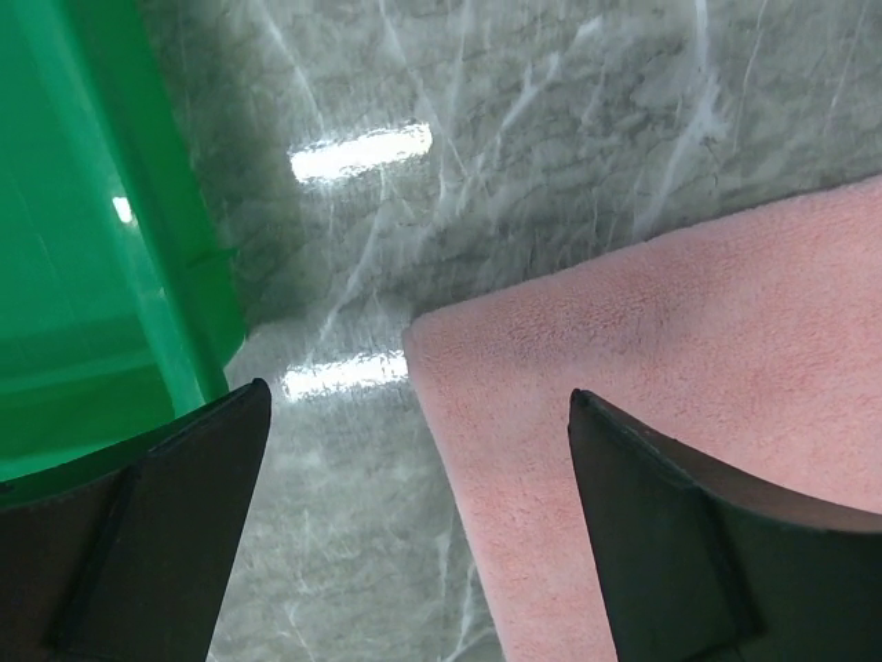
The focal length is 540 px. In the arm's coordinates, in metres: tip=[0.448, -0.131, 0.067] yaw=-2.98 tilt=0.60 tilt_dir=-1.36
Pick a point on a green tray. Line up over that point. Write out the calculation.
Green tray: pixel (120, 320)
Going straight down, the gripper lands at: (429, 342)
Gap right in the picture ≈ -0.115 m
Gap up in the picture ≈ 0.007 m
Picture right, in the arm's axes = (cos(yaw), sin(yaw)) = (cos(-2.98), sin(-2.98)) = (-0.987, -0.161)
Picture up, in the arm's axes = (-sin(yaw), cos(yaw)) = (0.161, -0.987)
Move = gap right × picture right + gap up × picture up = -0.115 × (-0.987, -0.161) + 0.007 × (0.161, -0.987) = (0.115, 0.012) m
Target = tip + move = (0.448, -0.131) + (0.115, 0.012) = (0.563, -0.119) m
Length of the move = √(0.115² + 0.012²) = 0.116 m
Already lined up (within 0.02 m)? 0.116 ≥ 0.02, so no
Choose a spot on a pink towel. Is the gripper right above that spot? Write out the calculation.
Pink towel: pixel (731, 331)
Going straight down, the gripper lands at: (429, 342)
Gap right in the picture ≈ 0.109 m
Gap up in the picture ≈ 0.008 m
Picture right, in the arm's axes = (cos(yaw), sin(yaw)) = (cos(-2.98), sin(-2.98)) = (-0.987, -0.161)
Picture up, in the arm's axes = (-sin(yaw), cos(yaw)) = (0.161, -0.987)
Move = gap right × picture right + gap up × picture up = 0.109 × (-0.987, -0.161) + 0.008 × (0.161, -0.987) = (-0.106, -0.025) m
Target = tip + move = (0.448, -0.131) + (-0.106, -0.025) = (0.342, -0.156) m
Length of the move = √((-0.106)² + (-0.025)²) = 0.109 m
Lined up (within 0.02 m)? 0.109 ≥ 0.02, so no
